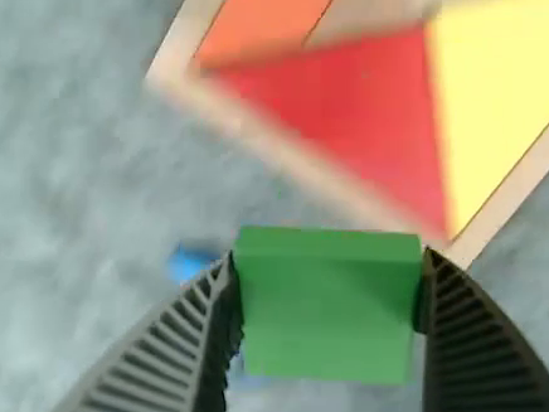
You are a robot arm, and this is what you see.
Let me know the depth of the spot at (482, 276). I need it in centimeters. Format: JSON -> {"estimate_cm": 19.1}
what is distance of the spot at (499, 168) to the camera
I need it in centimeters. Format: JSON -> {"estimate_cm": 17.4}
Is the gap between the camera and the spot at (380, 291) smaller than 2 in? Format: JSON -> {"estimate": false}
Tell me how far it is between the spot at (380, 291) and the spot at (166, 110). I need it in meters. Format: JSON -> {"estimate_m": 0.097}
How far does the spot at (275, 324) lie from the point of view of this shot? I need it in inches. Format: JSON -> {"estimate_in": 4.8}
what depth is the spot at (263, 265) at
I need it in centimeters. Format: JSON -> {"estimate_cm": 11.5}
